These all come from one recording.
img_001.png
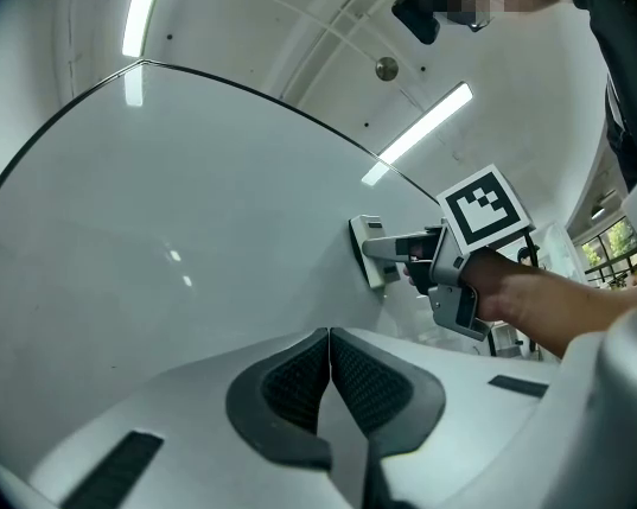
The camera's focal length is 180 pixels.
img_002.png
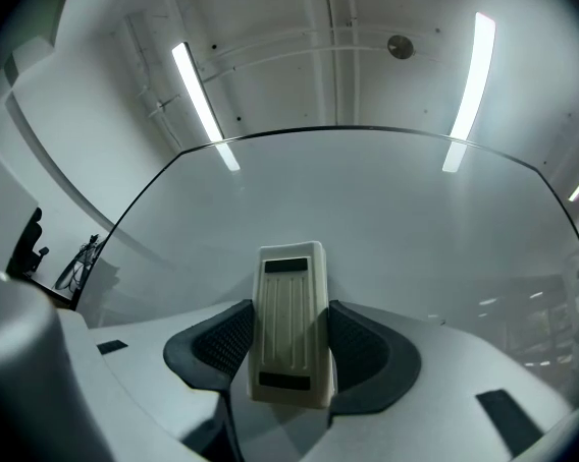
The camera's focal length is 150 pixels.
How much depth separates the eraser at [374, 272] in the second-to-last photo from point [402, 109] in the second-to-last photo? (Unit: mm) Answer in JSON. {"result_mm": 1669}
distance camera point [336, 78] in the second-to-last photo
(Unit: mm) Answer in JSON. {"result_mm": 1509}
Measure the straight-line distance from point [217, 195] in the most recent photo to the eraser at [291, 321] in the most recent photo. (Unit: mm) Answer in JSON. {"result_mm": 249}
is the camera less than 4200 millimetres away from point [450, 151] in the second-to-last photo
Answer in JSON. {"result": true}
